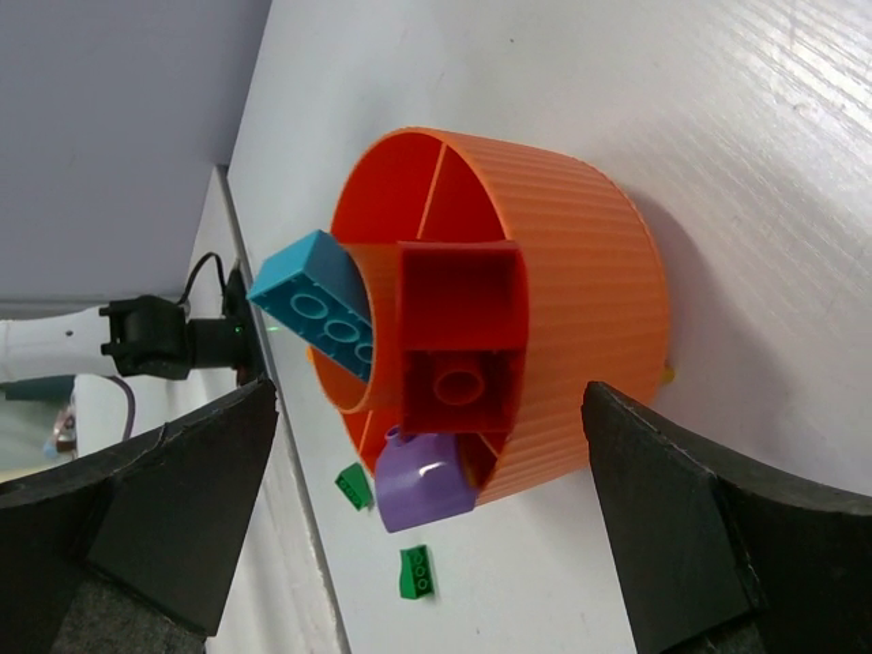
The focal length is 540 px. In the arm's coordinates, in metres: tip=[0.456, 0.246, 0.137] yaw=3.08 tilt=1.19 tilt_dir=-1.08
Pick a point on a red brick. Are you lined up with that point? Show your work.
Red brick: pixel (462, 334)
Spot straight below the gripper: (427, 390)
Offset right in the image ≈ 0.016 m
Offset up in the image ≈ 0.015 m
Image right, in the arm's axes = (cos(yaw), sin(yaw)) = (cos(3.08), sin(3.08)) = (-0.998, 0.062)
Image up, in the arm's axes = (-sin(yaw), cos(yaw)) = (-0.062, -0.998)
Move = offset right × image right + offset up × image up = 0.016 × (-0.998, 0.062) + 0.015 × (-0.062, -0.998) = (-0.017, -0.014) m
Goal = tip + move = (0.456, 0.246) + (-0.017, -0.014) = (0.439, 0.232) m
Length of the move = √((-0.017)² + (-0.014)²) = 0.022 m
Lined up (within 0.02 m)? 0.022 ≥ 0.02, so no
